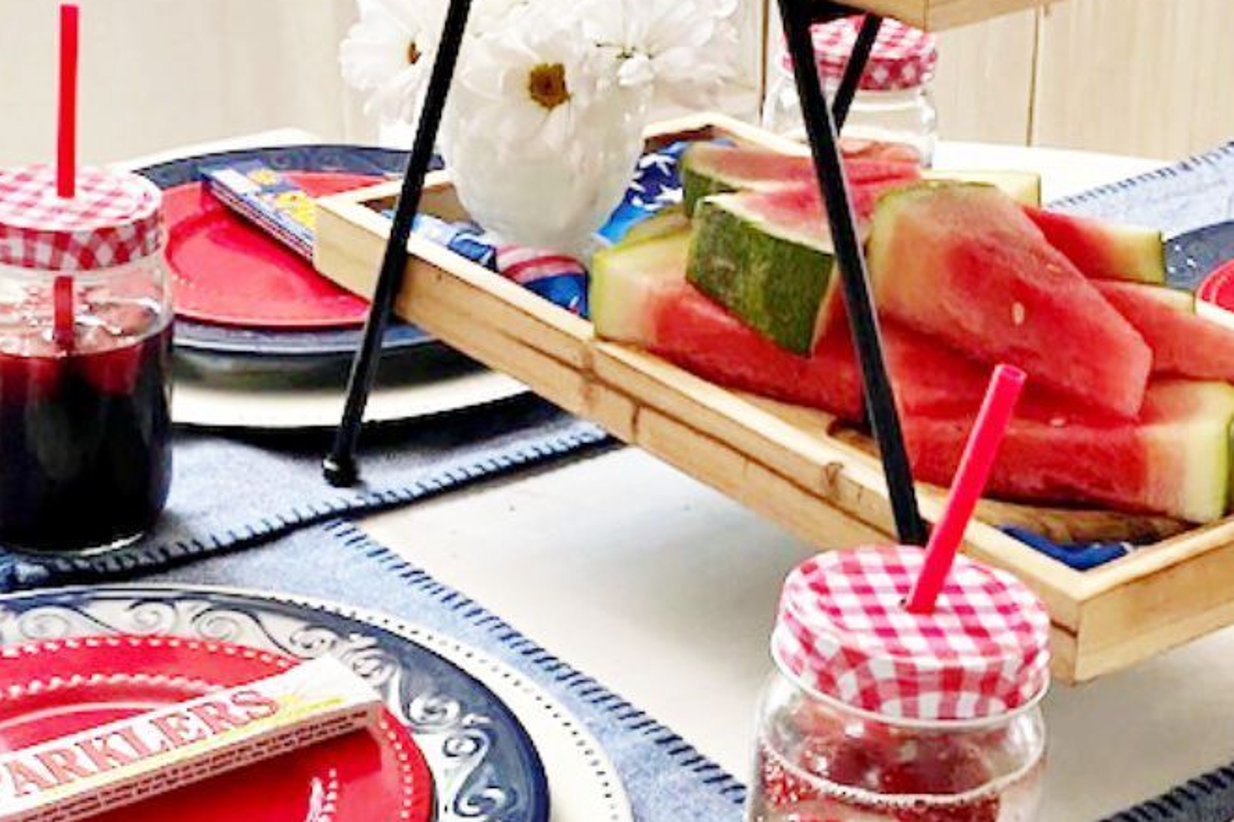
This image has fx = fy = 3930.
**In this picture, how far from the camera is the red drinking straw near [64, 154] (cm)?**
136.7 cm

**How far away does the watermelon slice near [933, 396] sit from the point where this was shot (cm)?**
129.1 cm

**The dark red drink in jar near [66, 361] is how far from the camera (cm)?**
136.7 cm

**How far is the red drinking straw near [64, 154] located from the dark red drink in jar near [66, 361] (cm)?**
7.2 cm

